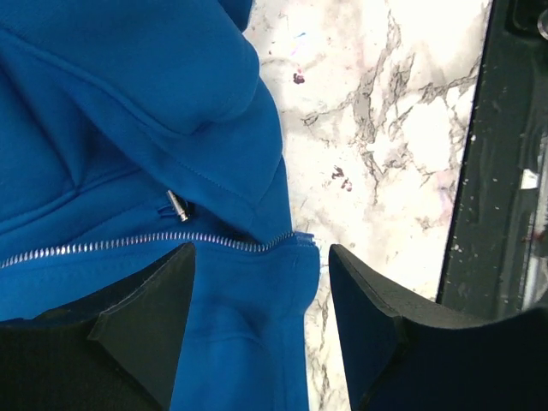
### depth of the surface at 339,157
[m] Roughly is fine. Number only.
0.25

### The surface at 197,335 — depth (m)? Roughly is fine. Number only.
0.20

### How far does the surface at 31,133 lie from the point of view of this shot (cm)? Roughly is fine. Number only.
16

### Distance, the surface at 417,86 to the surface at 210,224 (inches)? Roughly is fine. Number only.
8

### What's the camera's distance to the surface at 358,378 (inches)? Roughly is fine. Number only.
4

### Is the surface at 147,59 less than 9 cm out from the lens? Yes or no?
No.

